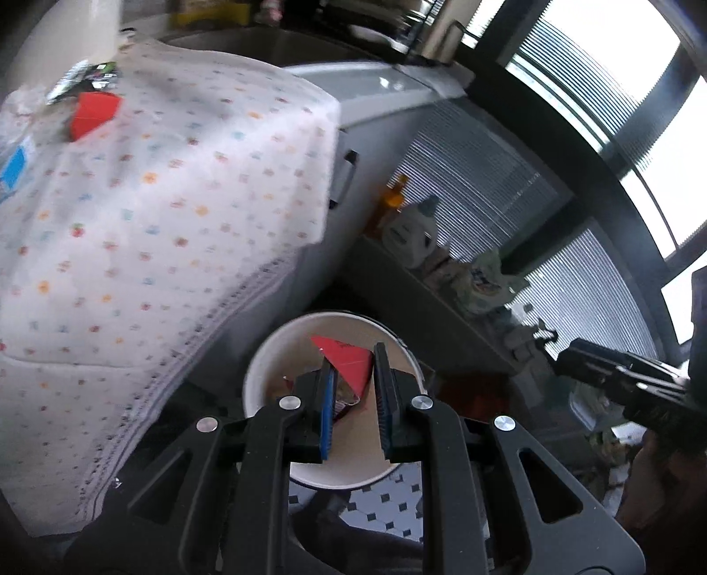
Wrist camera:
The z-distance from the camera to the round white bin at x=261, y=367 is 12.9 in.
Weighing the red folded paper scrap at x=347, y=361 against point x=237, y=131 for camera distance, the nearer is the red folded paper scrap at x=347, y=361.
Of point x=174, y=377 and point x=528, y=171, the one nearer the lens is point x=174, y=377.
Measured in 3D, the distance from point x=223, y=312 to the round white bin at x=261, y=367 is 3.4 in.
